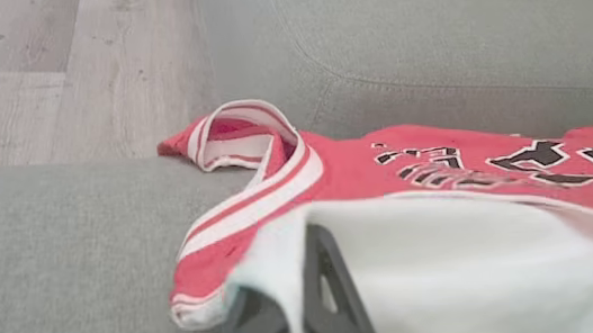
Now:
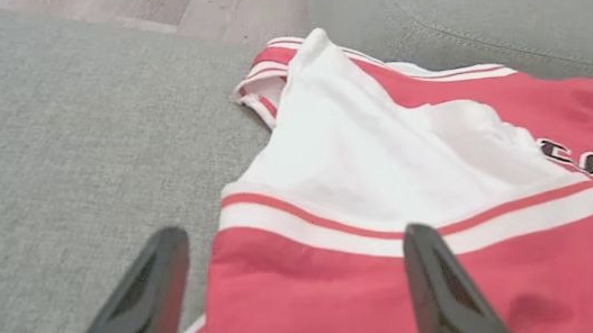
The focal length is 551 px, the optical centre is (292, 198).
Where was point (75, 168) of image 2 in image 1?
out of view
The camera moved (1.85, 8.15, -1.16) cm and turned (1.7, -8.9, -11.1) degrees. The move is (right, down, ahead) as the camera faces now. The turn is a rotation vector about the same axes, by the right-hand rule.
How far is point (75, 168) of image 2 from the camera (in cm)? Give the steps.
In image 1: out of view, so can't triangulate
Depth by eye ~ 20.3 cm
